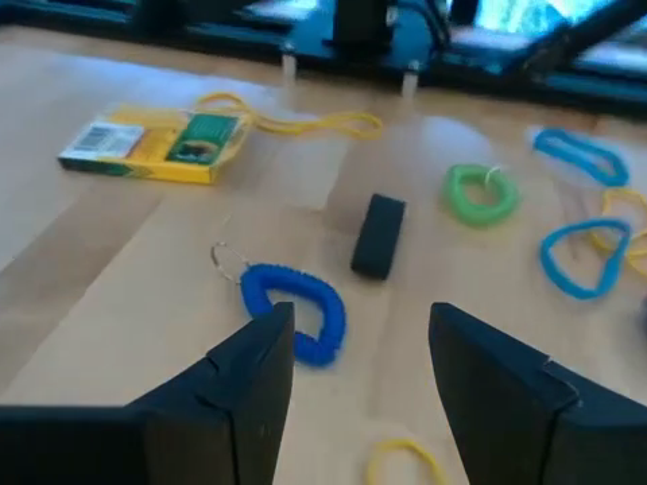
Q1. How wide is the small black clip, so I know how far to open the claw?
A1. 20mm

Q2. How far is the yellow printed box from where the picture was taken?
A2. 285mm

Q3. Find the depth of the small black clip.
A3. 229mm

